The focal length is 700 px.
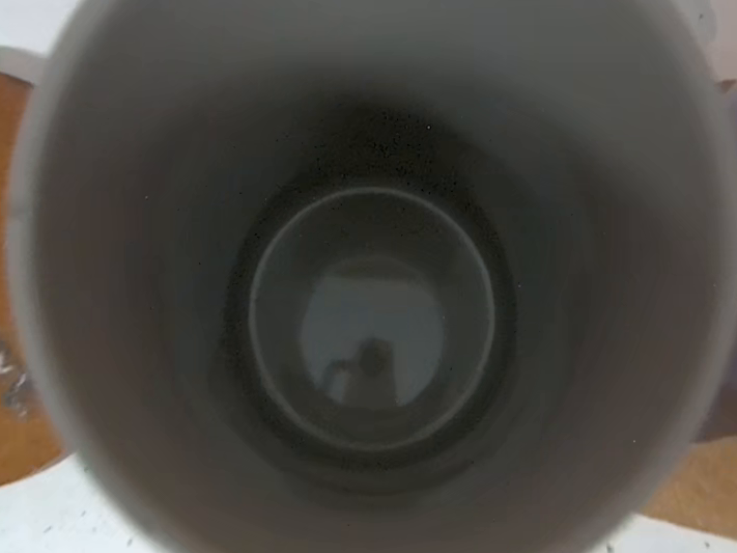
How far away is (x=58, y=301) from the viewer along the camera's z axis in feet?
0.259

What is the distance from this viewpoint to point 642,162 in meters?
0.091

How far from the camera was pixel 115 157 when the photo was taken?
0.091m

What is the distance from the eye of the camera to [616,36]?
8.6cm

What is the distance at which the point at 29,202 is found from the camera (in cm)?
7.6

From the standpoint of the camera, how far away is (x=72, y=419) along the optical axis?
0.074 metres

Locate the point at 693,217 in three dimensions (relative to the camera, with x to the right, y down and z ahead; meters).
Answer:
(0.038, -0.006, 0.081)

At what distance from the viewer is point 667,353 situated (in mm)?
82

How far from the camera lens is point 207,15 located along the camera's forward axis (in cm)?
9.1

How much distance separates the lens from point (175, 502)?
0.077 metres

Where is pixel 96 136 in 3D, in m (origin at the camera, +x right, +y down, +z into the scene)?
(-0.032, -0.015, 0.085)

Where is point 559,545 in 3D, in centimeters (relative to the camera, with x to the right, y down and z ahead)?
(2.0, 2.7, 7.2)
